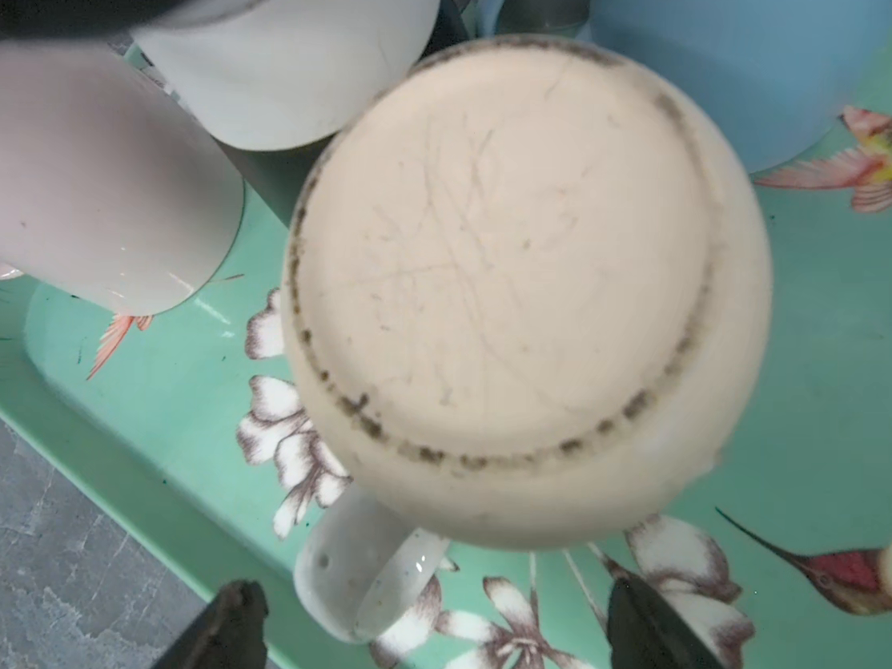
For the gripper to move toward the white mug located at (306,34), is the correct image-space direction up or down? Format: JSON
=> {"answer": "up"}
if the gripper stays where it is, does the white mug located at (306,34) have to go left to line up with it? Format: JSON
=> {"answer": false}
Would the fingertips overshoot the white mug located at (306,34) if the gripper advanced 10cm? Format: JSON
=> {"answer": true}
